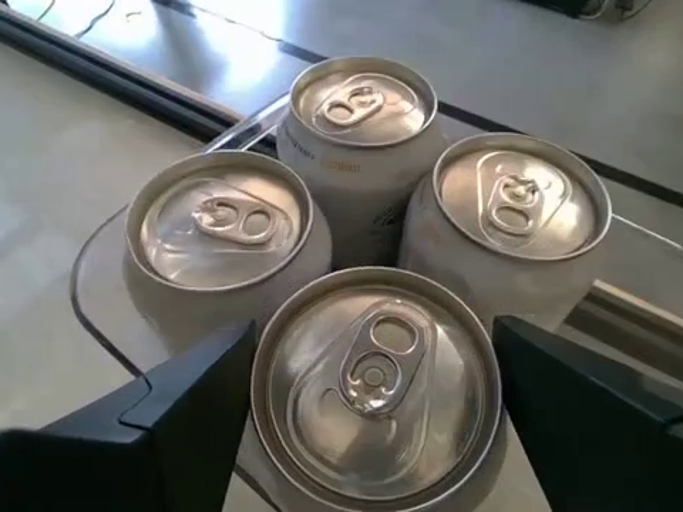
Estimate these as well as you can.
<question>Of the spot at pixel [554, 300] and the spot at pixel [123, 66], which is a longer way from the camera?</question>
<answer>The spot at pixel [123, 66]</answer>
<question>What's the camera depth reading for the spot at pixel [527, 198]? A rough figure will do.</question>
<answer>Around 147 millimetres</answer>
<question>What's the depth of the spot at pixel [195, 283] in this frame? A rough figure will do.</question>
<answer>Around 124 millimetres</answer>
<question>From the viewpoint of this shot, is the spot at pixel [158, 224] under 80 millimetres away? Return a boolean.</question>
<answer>False</answer>
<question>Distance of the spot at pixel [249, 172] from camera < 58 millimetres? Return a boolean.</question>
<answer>False</answer>
